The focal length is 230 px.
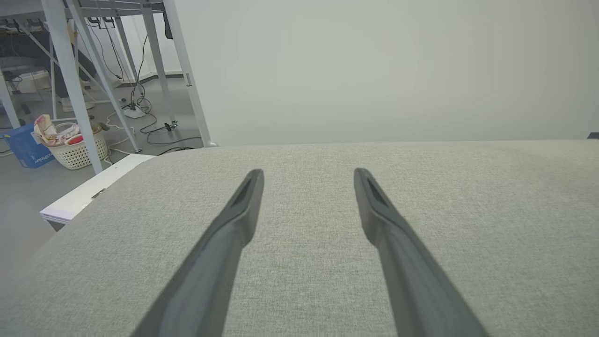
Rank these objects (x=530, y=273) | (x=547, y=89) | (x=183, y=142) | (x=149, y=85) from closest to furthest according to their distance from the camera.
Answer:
(x=530, y=273)
(x=547, y=89)
(x=183, y=142)
(x=149, y=85)

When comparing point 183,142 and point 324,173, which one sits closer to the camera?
point 324,173

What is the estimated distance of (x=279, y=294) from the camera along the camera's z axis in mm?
200

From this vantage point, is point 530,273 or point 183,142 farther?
point 183,142

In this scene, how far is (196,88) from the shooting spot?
65.2 cm

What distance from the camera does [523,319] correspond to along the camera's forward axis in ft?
0.558

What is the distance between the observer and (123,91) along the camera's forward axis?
214.5 centimetres

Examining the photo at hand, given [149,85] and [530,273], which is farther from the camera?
[149,85]

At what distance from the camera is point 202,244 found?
0.067 meters

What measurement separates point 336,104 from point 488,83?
1.272 ft

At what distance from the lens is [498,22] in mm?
498

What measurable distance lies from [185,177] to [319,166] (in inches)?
8.67

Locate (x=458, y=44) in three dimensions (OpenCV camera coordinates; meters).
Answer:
(0.375, -0.276, 0.531)

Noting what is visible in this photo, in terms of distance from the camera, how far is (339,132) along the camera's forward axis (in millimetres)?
681

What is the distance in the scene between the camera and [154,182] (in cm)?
36.6

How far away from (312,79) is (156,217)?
1.577 ft

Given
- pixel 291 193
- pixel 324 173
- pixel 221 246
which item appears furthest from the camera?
pixel 324 173

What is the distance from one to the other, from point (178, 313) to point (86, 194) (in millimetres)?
876

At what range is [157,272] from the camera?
225 mm

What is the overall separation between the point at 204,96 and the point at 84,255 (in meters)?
0.511

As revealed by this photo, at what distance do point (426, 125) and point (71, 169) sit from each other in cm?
167.2

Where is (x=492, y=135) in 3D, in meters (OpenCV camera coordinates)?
(0.551, -0.069, 0.643)

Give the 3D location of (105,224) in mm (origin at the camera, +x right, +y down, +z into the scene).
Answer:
(-257, 86, 290)
